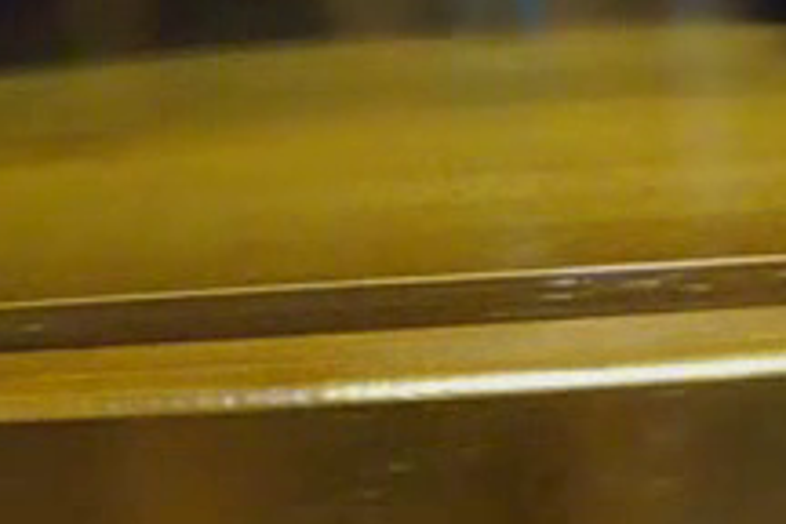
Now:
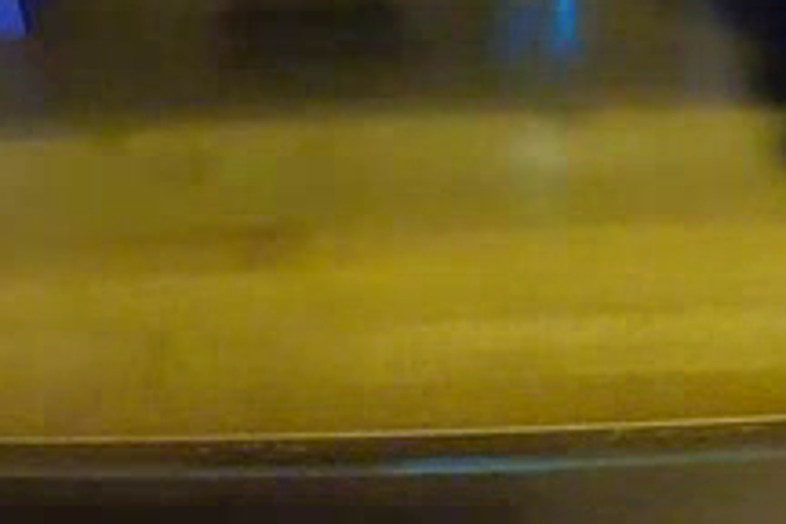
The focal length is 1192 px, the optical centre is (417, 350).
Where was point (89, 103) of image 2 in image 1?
out of view
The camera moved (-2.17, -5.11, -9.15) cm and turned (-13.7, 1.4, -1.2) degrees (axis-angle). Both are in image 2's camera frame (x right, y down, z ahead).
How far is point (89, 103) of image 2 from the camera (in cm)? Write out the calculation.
Same point in image 1: out of view, so can't triangulate
Depth by eye ≈ 30.9 cm
